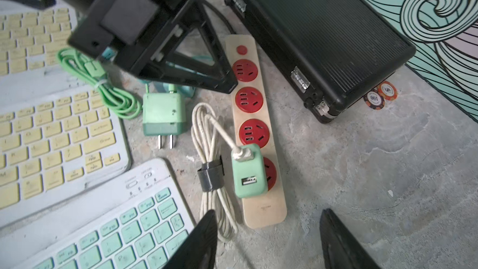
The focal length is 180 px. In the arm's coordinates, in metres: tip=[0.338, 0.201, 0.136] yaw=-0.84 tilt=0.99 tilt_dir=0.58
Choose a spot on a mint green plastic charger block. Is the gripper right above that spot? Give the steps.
Mint green plastic charger block: pixel (249, 172)
Where the gripper would land: (239, 223)
Error right in the picture ≈ -0.003 m
Error up in the picture ≈ 0.034 m
Picture right, in the arm's axes = (cos(yaw), sin(yaw)) = (cos(-0.84), sin(-0.84)) = (0.667, -0.745)
Picture up, in the arm's axes = (-sin(yaw), cos(yaw)) = (0.745, 0.667)
Move = error right × picture right + error up × picture up = -0.003 × (0.667, -0.745) + 0.034 × (0.745, 0.667) = (0.023, 0.025) m
Goal = tip + move = (0.338, 0.201) + (0.023, 0.025) = (0.361, 0.226) m
Length of the move = √(0.023² + 0.025²) = 0.034 m
Lined up (within 0.02 m)? 0.034 ≥ 0.02, so no
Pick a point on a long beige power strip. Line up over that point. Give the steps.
Long beige power strip: pixel (264, 209)
Where the gripper would land: (239, 223)
Error right in the picture ≈ 0.023 m
Error up in the picture ≈ 0.012 m
Picture right, in the arm's axes = (cos(yaw), sin(yaw)) = (cos(-0.84), sin(-0.84)) = (0.667, -0.745)
Picture up, in the arm's axes = (-sin(yaw), cos(yaw)) = (0.745, 0.667)
Move = error right × picture right + error up × picture up = 0.023 × (0.667, -0.745) + 0.012 × (0.745, 0.667) = (0.024, -0.009) m
Goal = tip + move = (0.338, 0.201) + (0.024, -0.009) = (0.362, 0.192) m
Length of the move = √(0.024² + (-0.009)²) = 0.026 m
Lined up before moving (within 0.02 m)? 0.026 ≥ 0.02, so no
